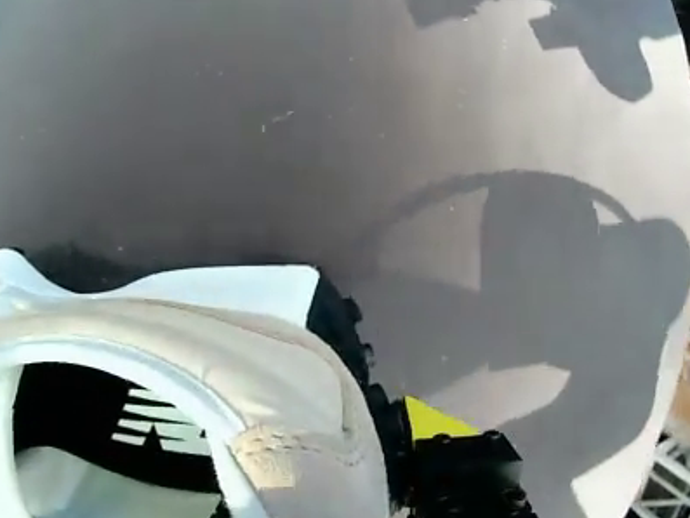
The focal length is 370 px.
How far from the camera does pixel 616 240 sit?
0.20 metres

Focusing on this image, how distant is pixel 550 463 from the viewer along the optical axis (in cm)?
21.6

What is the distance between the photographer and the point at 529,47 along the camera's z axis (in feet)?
0.56

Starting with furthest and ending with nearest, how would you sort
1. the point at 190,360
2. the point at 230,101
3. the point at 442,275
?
the point at 442,275 → the point at 230,101 → the point at 190,360

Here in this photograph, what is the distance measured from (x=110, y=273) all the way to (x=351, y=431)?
0.15 m

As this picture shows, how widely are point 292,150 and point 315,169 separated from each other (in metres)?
0.01

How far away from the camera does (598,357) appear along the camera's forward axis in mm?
207

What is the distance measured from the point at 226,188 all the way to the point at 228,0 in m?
0.10

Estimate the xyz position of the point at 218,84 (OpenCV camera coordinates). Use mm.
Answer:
(-63, -85, 158)

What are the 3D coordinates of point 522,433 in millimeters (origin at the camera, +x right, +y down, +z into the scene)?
(117, 118, 206)

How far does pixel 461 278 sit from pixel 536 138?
0.301ft

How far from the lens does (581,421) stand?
214 millimetres

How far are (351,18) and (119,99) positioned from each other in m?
0.13

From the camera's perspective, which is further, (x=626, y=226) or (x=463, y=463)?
(x=626, y=226)

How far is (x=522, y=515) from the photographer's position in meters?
0.06

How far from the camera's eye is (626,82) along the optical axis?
7.14 inches

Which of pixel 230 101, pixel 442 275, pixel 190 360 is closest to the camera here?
pixel 190 360

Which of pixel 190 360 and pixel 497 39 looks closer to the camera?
pixel 190 360

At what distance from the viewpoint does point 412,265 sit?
0.18 metres

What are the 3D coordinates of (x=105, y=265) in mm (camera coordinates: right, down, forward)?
(-125, 3, 162)

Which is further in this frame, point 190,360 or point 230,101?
point 230,101

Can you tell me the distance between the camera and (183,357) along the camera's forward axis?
7.6 centimetres
